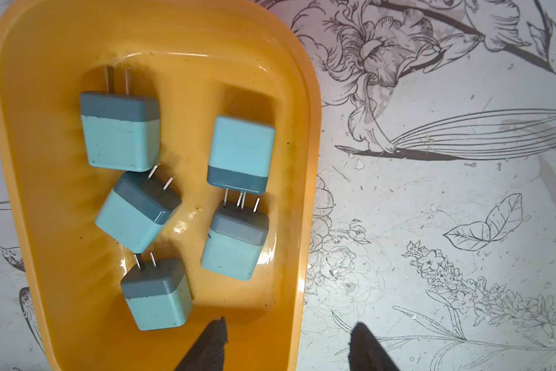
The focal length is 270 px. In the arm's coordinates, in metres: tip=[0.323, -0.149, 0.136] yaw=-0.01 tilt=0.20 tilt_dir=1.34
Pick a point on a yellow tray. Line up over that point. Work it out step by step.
Yellow tray: pixel (213, 55)
Spot straight below the gripper: (284, 210)
Gap right in the picture ≈ -0.048 m
Gap up in the picture ≈ 0.108 m
Picture right, in the arm's axes = (cos(yaw), sin(yaw)) = (cos(-0.01), sin(-0.01)) = (1.000, -0.010)
Picture up, in the arm's axes = (-sin(yaw), cos(yaw)) = (0.010, 1.000)
Move = gap right × picture right + gap up × picture up = -0.048 × (1.000, -0.010) + 0.108 × (0.010, 1.000) = (-0.047, 0.108) m
New position = tip + move = (0.323, -0.149) + (-0.047, 0.108) = (0.276, -0.041) m
Distance to move = √((-0.047)² + 0.108²) = 0.118 m
Lined up before the move (within 0.02 m)? 0.118 ≥ 0.02, so no
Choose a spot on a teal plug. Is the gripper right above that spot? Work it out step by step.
Teal plug: pixel (118, 117)
Spot straight below the gripper: (284, 210)
Gap right in the picture ≈ -0.105 m
Gap up in the picture ≈ 0.069 m
Picture right, in the arm's axes = (cos(yaw), sin(yaw)) = (cos(-0.01), sin(-0.01)) = (1.000, -0.010)
Picture up, in the arm's axes = (-sin(yaw), cos(yaw)) = (0.010, 1.000)
Move = gap right × picture right + gap up × picture up = -0.105 × (1.000, -0.010) + 0.069 × (0.010, 1.000) = (-0.104, 0.070) m
New position = tip + move = (0.323, -0.149) + (-0.104, 0.070) = (0.219, -0.079) m
Distance to move = √((-0.104)² + 0.070²) = 0.125 m
Lined up (within 0.02 m)? 0.125 ≥ 0.02, so no
